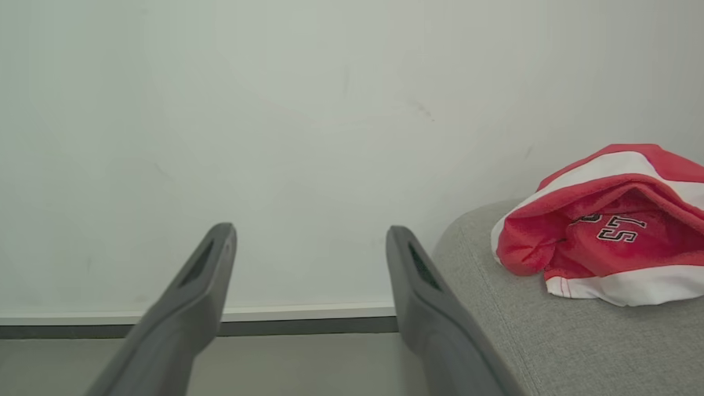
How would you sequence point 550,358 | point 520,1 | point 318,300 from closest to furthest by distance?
point 550,358 → point 520,1 → point 318,300

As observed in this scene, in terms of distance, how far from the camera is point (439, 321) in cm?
7.8

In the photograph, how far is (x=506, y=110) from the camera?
58.1cm

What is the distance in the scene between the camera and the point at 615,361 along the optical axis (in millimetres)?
264

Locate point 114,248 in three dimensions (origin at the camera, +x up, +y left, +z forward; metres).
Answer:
(-0.096, 0.456, 0.682)

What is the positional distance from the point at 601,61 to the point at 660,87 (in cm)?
9.6

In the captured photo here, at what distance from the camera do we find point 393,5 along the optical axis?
20.60 inches

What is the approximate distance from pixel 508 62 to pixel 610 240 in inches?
12.95

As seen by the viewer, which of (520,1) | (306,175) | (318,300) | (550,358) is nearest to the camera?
(550,358)

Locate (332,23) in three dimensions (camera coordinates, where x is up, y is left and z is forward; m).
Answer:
(0.240, 0.029, 0.530)

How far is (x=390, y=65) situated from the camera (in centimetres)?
55.5

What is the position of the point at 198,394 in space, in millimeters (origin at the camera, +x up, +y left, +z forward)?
(-355, 278, 647)

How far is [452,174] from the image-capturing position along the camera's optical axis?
2.045ft

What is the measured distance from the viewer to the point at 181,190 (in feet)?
2.082

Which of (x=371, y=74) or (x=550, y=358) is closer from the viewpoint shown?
(x=550, y=358)

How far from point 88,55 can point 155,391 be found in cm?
65.5

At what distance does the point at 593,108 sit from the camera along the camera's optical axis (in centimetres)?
57.9

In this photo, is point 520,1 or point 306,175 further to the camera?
point 306,175

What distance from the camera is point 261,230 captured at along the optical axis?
66.7cm

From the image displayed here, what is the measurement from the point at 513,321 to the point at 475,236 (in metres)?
0.133

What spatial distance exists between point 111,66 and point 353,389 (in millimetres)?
655

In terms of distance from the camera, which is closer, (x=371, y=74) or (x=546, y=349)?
(x=546, y=349)

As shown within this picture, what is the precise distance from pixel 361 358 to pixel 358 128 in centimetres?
42.3
